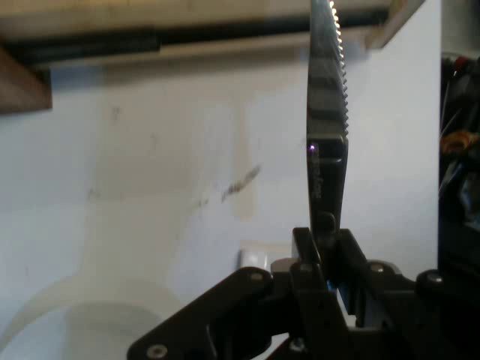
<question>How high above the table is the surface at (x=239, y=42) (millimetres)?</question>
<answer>approximately 57 millimeters</answer>
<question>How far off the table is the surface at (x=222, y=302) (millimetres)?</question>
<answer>approximately 288 millimeters</answer>
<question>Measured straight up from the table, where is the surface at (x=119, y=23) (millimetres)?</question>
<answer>approximately 96 millimeters</answer>
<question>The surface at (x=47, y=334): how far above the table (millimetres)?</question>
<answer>approximately 22 millimeters</answer>
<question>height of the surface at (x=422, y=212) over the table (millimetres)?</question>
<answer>approximately 0 millimeters</answer>
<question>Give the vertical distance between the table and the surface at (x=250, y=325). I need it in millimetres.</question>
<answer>approximately 279 millimeters</answer>
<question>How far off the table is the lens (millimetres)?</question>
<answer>approximately 413 millimeters</answer>
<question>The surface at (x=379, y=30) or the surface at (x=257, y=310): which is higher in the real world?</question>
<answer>the surface at (x=257, y=310)</answer>
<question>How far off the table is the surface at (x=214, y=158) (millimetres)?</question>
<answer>approximately 0 millimeters</answer>
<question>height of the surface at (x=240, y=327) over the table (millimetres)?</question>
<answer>approximately 282 millimeters</answer>
